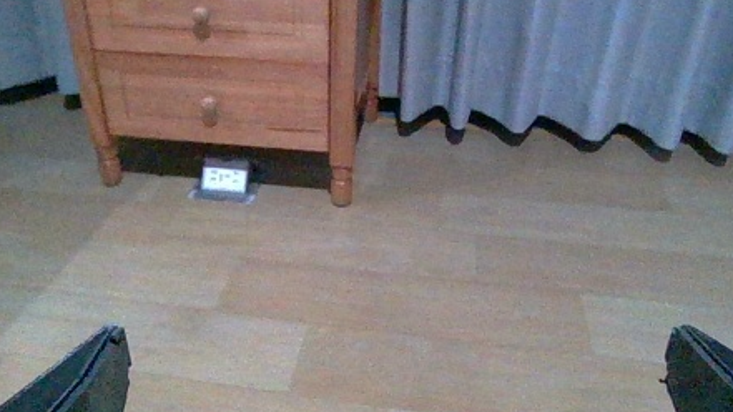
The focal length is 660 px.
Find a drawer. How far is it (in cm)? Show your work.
Location: (152, 4)
Edges: (86, 4), (327, 14)
Size in pixels = sqrt((327 - 86)^2 + (14 - 4)^2) = 241 px
Actual size ≈ 35.5 cm
Distance = focal length * actual size / size in pixels = 660 * 35.5 / 241 = 97.2 cm
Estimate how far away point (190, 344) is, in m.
0.858
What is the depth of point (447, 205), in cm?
114.3
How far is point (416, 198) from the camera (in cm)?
115.7
